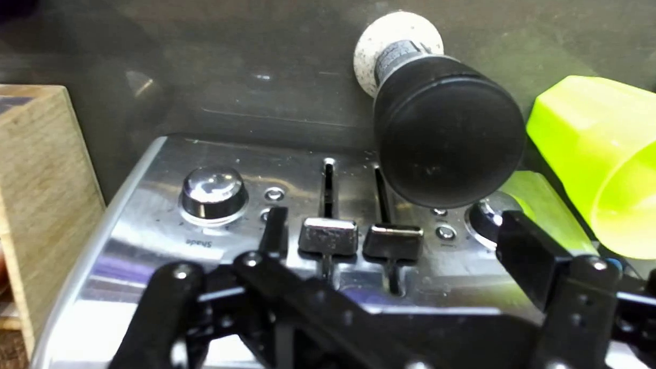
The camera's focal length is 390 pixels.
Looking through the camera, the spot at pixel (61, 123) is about 11.3 inches away.
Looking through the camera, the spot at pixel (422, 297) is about 7.4 inches away.
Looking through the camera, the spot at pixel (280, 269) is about 4.3 inches away.
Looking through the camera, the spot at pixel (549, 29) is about 10.7 inches away.
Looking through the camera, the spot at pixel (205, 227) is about 8.2 inches away.
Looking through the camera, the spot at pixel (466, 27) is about 10.6 inches away.
